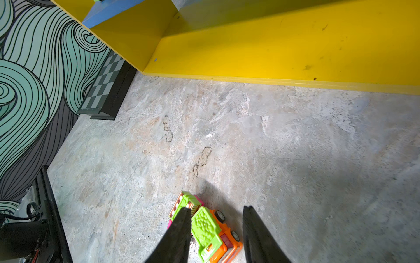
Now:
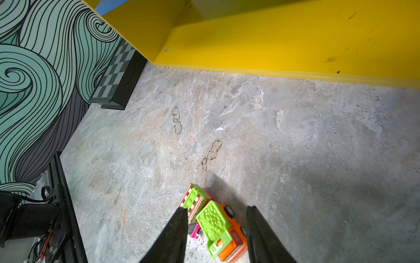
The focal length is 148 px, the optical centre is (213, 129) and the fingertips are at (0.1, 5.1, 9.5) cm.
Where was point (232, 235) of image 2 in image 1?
[222, 240]
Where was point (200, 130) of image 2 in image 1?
[190, 137]
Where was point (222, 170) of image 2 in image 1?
[213, 176]
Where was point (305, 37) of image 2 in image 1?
[285, 47]
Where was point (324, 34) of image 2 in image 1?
[302, 44]
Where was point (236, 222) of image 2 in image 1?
[227, 226]
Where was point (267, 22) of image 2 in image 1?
[250, 33]
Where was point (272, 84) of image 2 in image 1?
[257, 91]
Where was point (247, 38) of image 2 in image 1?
[232, 47]
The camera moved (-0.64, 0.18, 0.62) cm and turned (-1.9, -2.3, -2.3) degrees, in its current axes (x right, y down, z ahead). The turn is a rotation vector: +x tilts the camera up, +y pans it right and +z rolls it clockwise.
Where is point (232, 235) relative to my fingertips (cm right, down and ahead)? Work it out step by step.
In image 1: (222, 240)
Lens distortion: small
Without the rotation = (222, 240) rotated by (1.9, 2.3, 2.3) degrees = (223, 233)
Shift in x = 223 - 232 = -9 px, too small to triangulate
Estimated depth ≈ 13.2 cm
Right of the camera ≈ 1.7 cm
Down from the camera ≈ 8.9 cm
Offset = (right, down, depth) - fingertips = (1.7, 8.9, 13.2) - (0.1, 5.1, 9.5) = (1.6, 3.8, 3.7) cm
Is that point where the fingertips would close? no
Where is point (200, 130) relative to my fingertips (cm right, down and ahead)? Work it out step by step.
In image 1: (190, 137)
Lens distortion: small
Without the rotation = (190, 137) rotated by (1.9, 2.3, 2.3) degrees = (196, 131)
Shift in x = 196 - 200 = -4 px, too small to triangulate
Estimated depth ≈ 22.4 cm
Right of the camera = (x - centre x) * depth / focal length = (200 - 213) * 22.4 / 148 = -2.0 cm
Down from the camera = (y - centre y) * depth / focal length = (130 - 129) * 22.4 / 148 = 0.2 cm
Offset = (right, down, depth) - fingertips = (-2.0, 0.2, 22.4) - (0.1, 5.1, 9.5) = (-2.1, -4.9, 12.9) cm
Is that point where the fingertips would close? no
